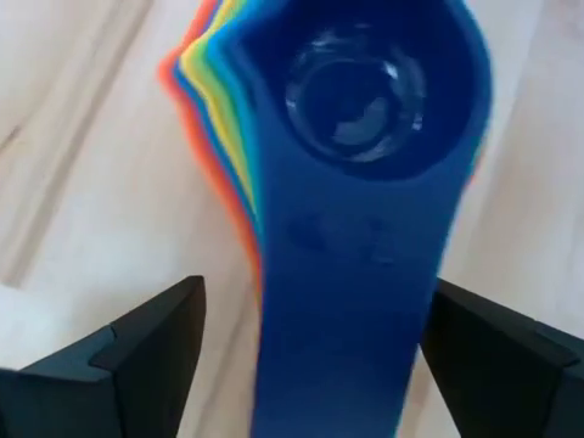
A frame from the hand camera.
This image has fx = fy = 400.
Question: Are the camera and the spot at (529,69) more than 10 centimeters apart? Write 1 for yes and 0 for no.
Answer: 1

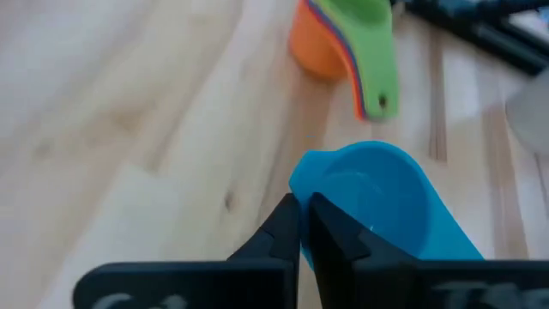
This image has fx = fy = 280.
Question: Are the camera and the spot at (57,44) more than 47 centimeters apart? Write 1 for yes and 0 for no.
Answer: 0

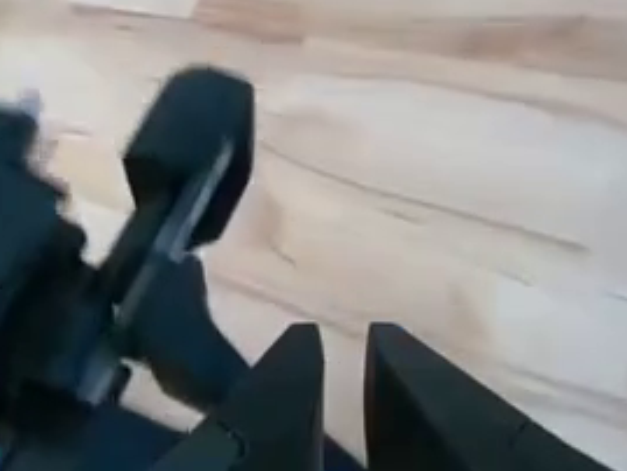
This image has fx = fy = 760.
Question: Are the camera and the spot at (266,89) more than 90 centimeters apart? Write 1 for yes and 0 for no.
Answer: 0

